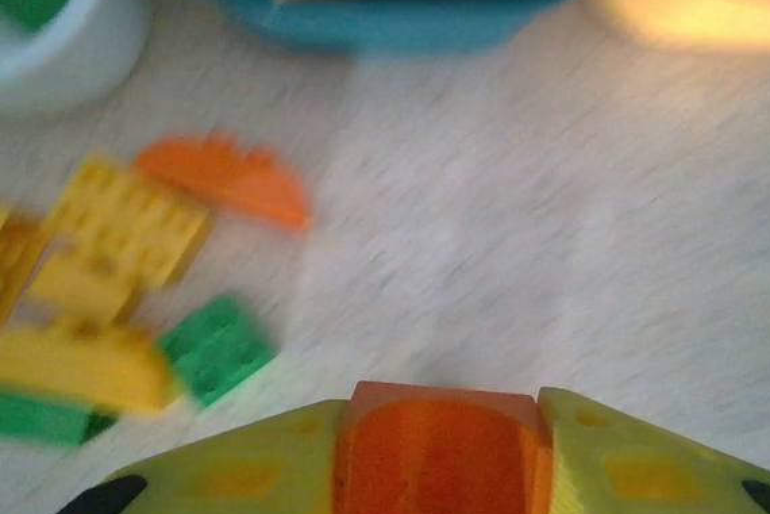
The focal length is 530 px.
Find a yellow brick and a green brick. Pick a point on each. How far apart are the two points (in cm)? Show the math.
Yellow brick: at (110, 365), depth ≈ 17.5 cm
Green brick: at (218, 348), depth ≈ 19.1 cm
Offset across the image ≈ 3.0 cm
Depth offset = 19.1 − 17.5 = 1.6 cm
Straight-line distance = √(offset across the image² + depth offset²) = √(3.0² + 1.6²) = 3.4 cm
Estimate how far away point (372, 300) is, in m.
0.22
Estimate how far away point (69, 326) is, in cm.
18.1
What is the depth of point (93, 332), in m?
0.18
